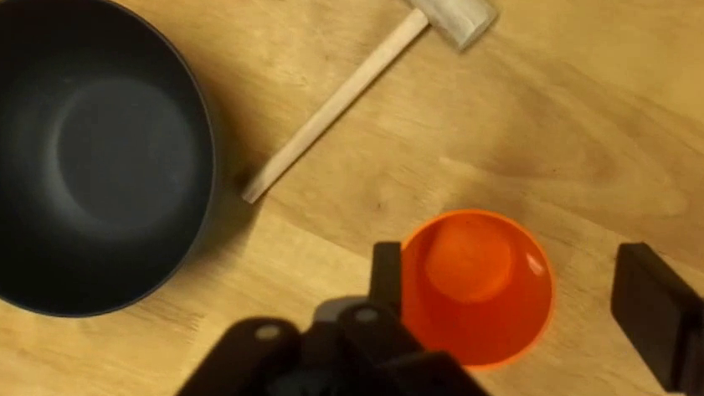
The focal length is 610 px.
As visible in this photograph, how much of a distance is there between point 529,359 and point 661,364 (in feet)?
0.80

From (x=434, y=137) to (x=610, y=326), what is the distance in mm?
154

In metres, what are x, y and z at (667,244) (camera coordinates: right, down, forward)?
(0.183, 0.027, 0.343)

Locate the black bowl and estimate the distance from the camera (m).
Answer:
[65, 151], 0.402 m

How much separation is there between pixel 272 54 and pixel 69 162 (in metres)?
0.15

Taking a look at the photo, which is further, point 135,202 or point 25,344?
point 25,344

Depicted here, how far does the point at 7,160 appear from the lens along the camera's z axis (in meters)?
0.39

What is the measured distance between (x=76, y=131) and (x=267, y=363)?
33.9 centimetres

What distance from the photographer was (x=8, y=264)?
1.202ft

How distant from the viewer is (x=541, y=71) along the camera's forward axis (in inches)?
13.69

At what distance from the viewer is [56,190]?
1.323ft

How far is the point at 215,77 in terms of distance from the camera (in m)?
0.39

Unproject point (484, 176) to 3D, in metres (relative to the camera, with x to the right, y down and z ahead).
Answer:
(0.079, -0.013, 0.360)

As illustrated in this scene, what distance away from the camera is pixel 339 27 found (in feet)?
1.21

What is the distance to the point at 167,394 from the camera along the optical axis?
414 millimetres

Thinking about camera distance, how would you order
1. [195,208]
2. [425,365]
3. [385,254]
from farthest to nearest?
[195,208] > [385,254] > [425,365]

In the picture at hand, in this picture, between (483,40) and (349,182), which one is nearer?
(483,40)

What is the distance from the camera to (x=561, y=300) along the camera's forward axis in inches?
14.10

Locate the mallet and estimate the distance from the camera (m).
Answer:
(346, 96), 0.359 m
